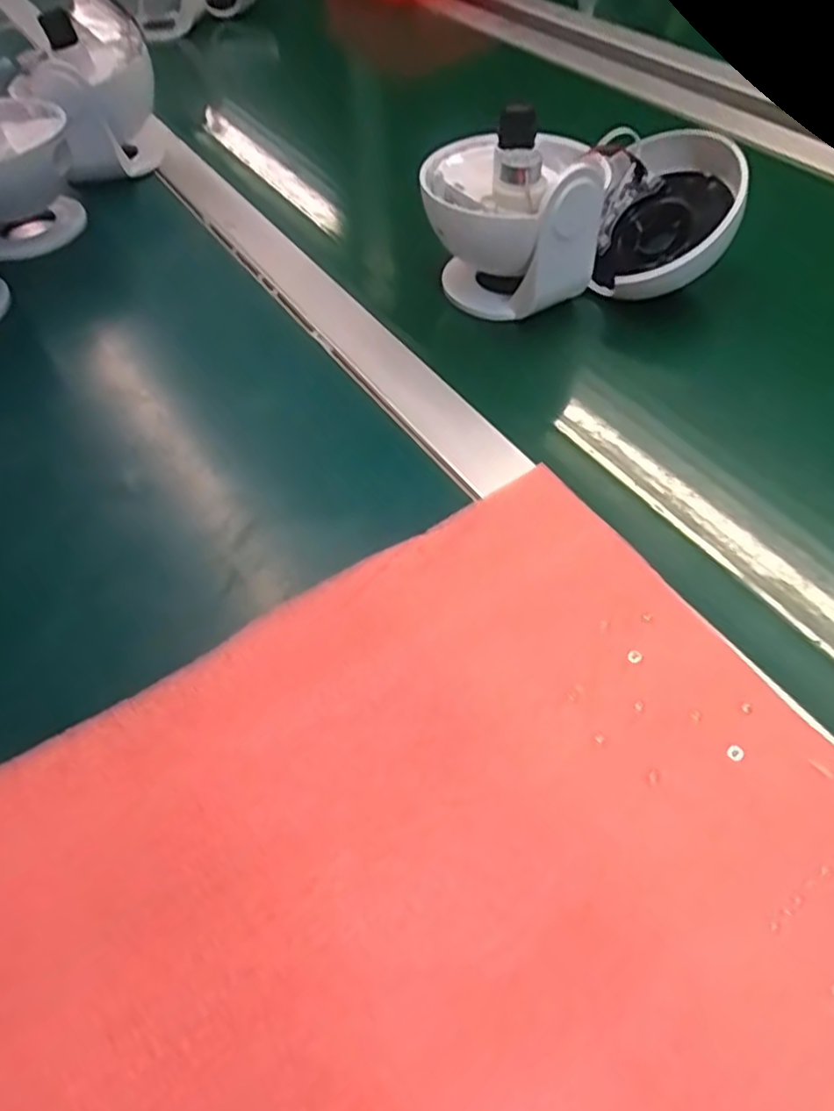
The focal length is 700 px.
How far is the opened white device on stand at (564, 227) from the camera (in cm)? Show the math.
Endpoints: (429, 223), (749, 171)
Physical size ~ 21.4 cm
Apparent size = sqrt((749 - 429)**2 + (223 - 171)**2) = 324 px
Distance from the camera = focal length * physical size / apparent size = 700 * 21.4 / 324 = 46.2 cm
